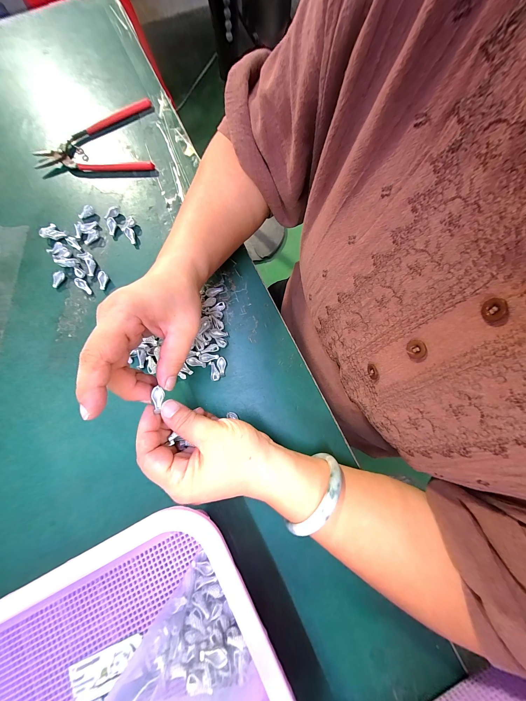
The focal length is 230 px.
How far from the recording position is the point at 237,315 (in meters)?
0.28

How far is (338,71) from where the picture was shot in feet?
0.48

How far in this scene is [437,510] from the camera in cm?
18.6

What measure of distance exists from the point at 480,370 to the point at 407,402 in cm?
4.9

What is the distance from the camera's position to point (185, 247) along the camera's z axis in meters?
0.21

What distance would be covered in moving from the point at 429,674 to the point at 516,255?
354mm

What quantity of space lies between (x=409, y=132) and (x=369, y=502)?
253 millimetres

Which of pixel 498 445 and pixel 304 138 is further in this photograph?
pixel 304 138

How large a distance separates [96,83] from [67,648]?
2.237ft

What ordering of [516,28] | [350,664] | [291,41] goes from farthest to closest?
[350,664] > [291,41] > [516,28]

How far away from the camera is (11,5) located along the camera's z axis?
988mm

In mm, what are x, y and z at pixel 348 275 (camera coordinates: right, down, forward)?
(69, -60, 188)

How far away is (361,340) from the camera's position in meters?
0.19

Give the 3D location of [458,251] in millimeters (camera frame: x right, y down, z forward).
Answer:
(114, -57, 135)

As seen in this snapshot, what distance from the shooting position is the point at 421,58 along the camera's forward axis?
0.12m

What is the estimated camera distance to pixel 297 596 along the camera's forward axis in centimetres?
22.2

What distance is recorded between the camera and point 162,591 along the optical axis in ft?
0.69

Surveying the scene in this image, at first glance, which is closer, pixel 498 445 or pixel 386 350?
pixel 498 445

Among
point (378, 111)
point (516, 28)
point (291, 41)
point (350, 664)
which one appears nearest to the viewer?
point (516, 28)

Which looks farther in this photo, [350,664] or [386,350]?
[350,664]

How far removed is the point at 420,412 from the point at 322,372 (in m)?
0.14

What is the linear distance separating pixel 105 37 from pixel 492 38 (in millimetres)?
533

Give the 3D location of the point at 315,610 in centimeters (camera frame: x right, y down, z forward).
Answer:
(4.9, 24.5, 22.0)
